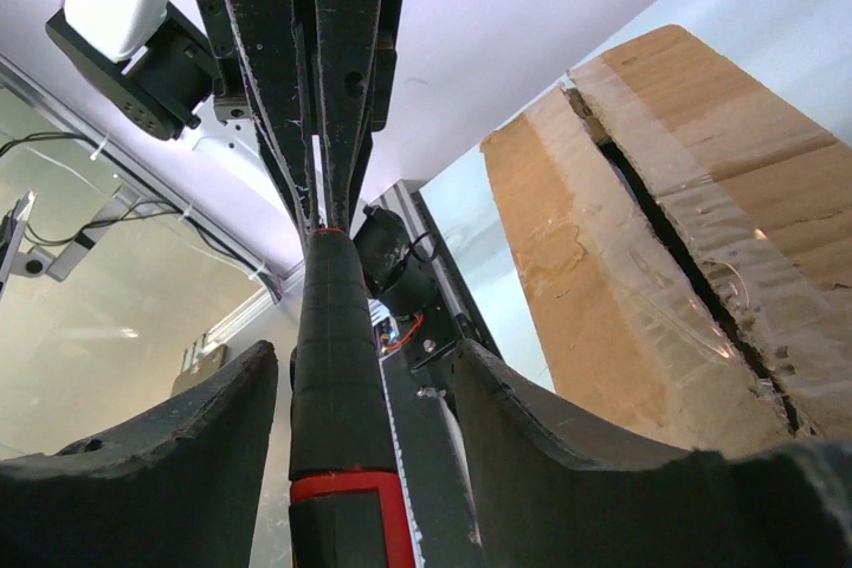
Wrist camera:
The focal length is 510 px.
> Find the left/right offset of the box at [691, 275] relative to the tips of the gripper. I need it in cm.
Estimate: 13.1 centimeters right.
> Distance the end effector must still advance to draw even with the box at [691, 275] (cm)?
It's 5.0 centimeters.
